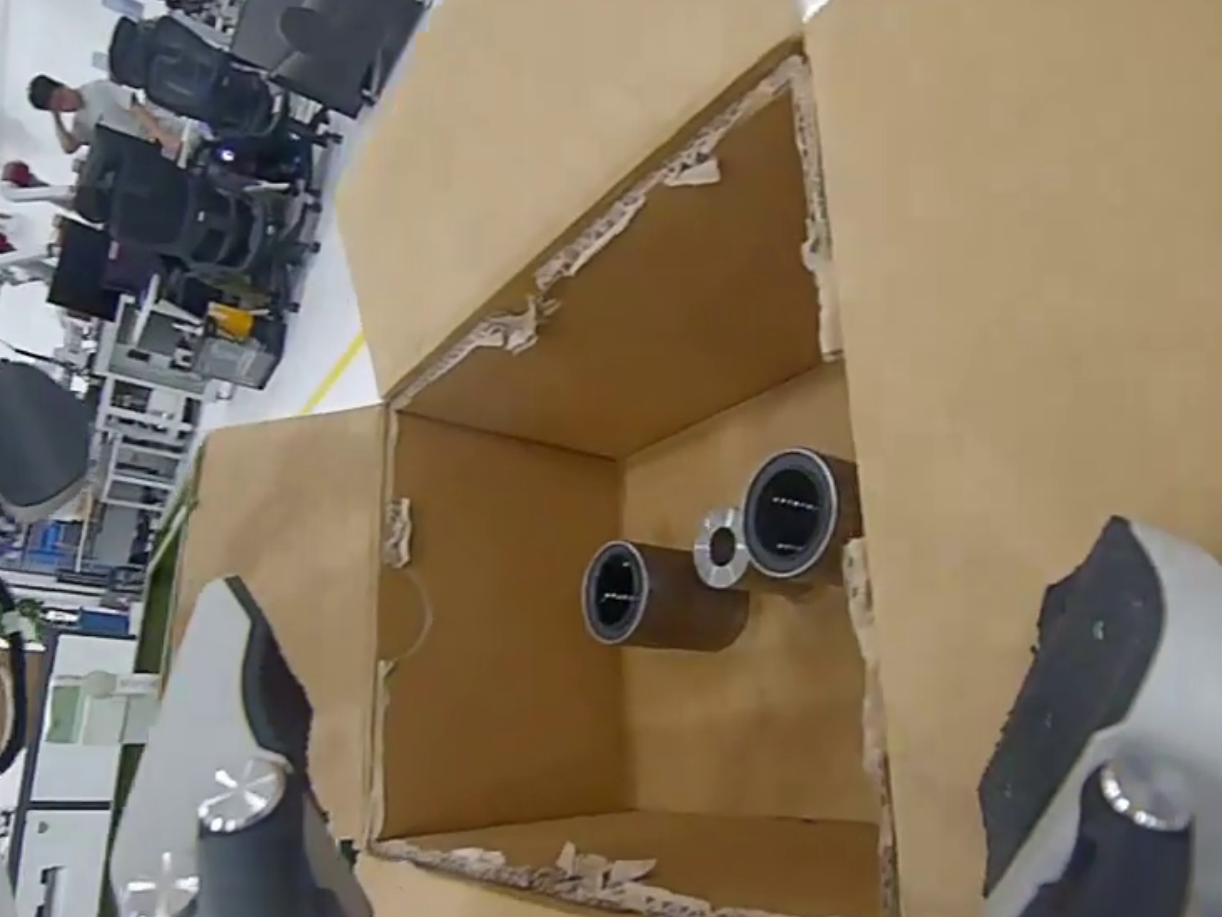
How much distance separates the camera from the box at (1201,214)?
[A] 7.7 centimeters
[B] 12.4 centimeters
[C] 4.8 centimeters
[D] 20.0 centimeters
[B] 12.4 centimeters
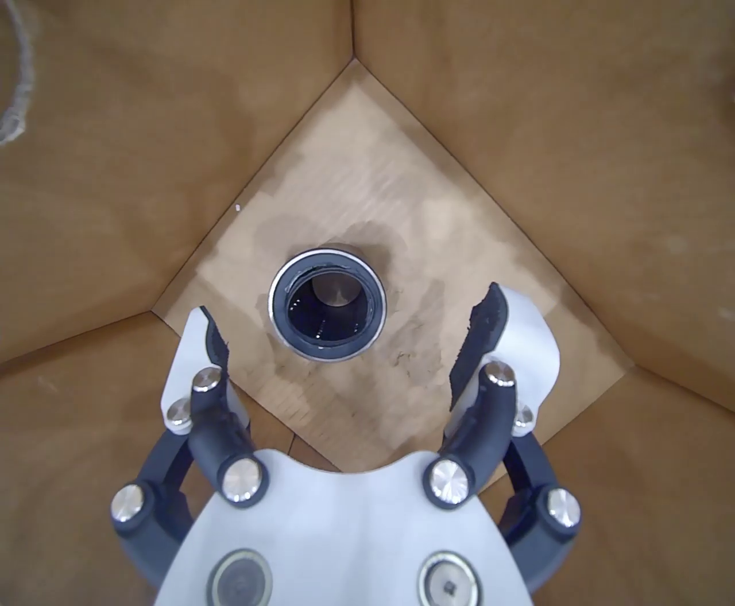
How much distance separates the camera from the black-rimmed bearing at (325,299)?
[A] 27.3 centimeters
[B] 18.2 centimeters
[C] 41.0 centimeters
[B] 18.2 centimeters
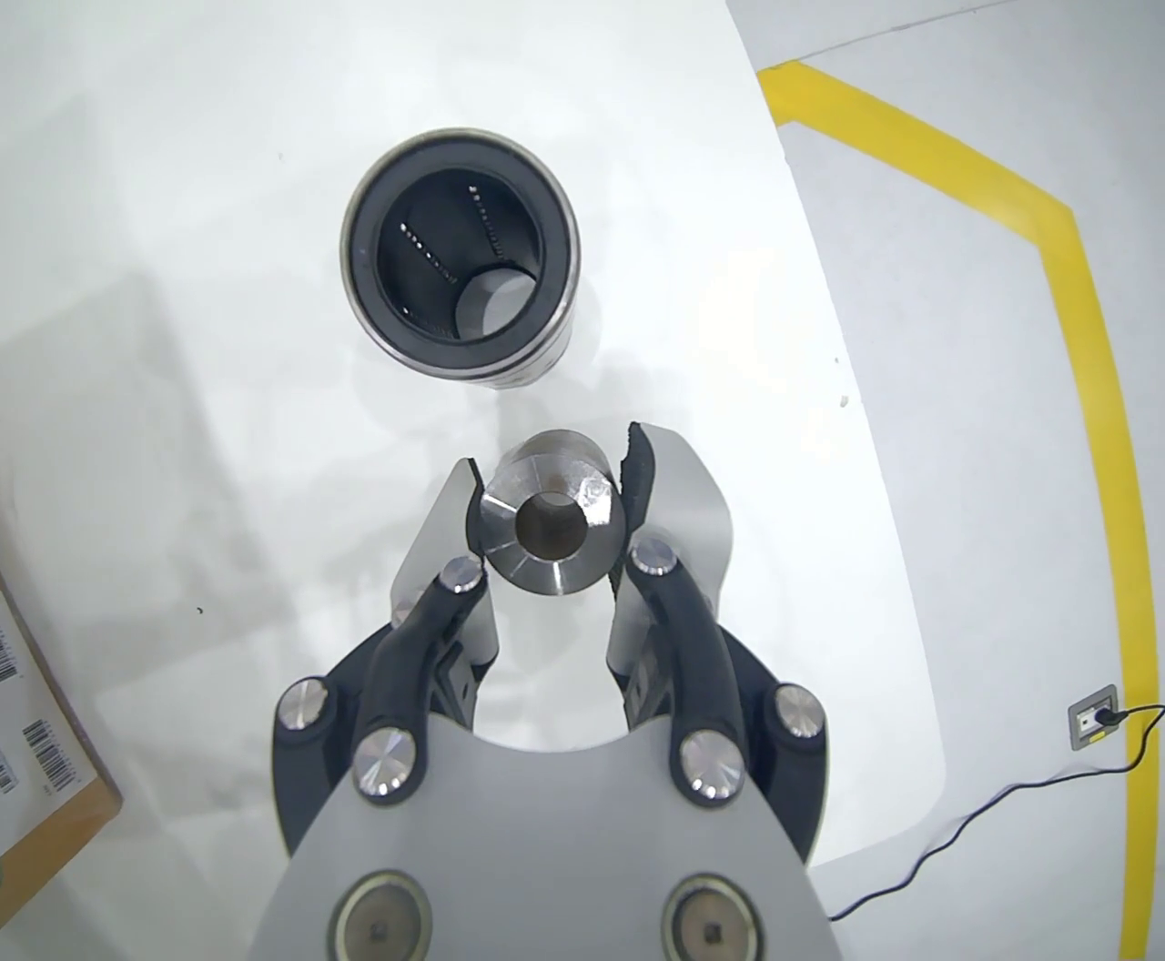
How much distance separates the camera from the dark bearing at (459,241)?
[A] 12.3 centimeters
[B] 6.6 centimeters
[A] 12.3 centimeters
